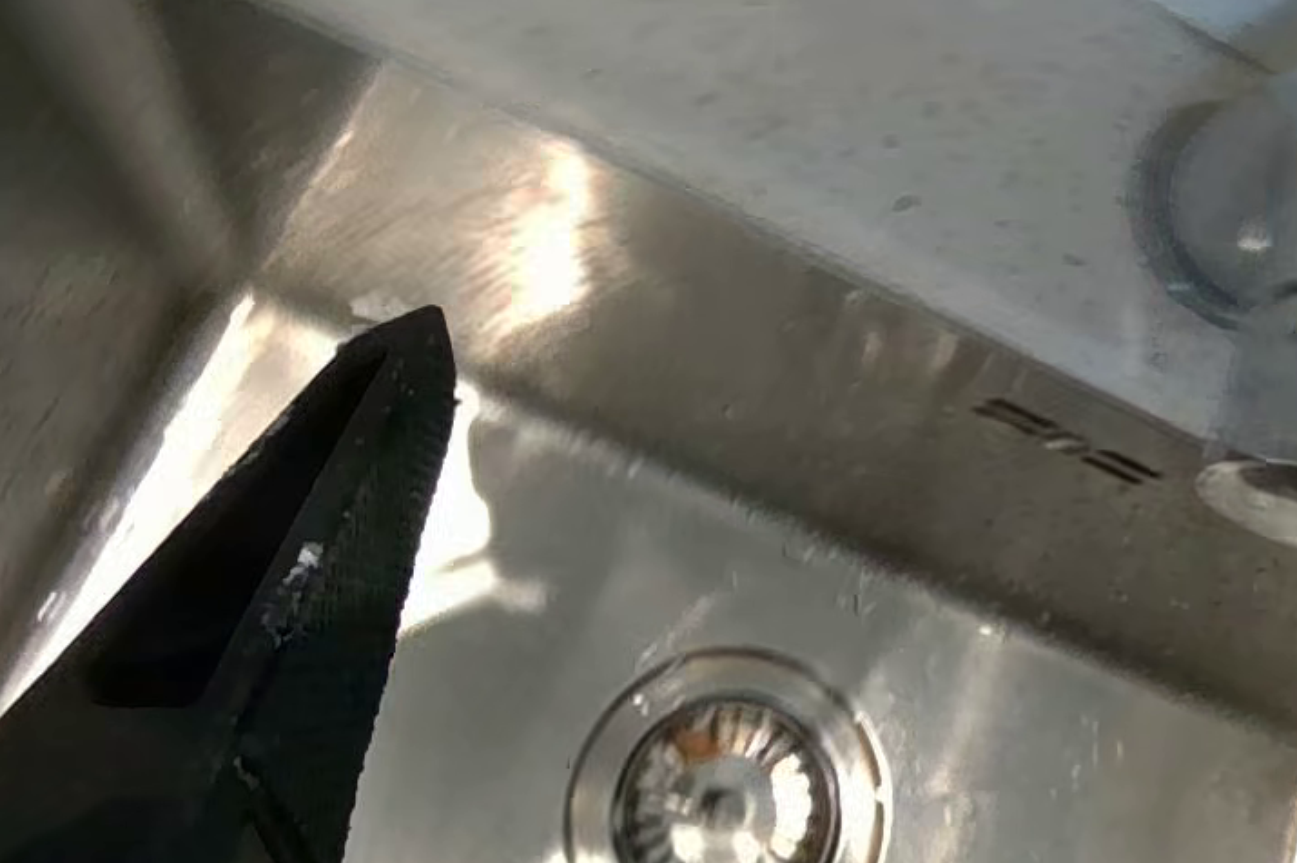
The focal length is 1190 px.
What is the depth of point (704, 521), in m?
0.445
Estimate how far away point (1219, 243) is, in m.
0.253
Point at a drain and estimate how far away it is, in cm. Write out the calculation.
Position in the image: (724, 796)
Endpoints: (568, 817), (882, 817)
Span in pixels = 882 − 568 = 314 px
Actual span ≈ 11.6 cm
Distance = focal length × actual span ÷ span in pixels = 1190 × 11.6 ÷ 314 = 44.0 cm
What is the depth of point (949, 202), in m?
0.256
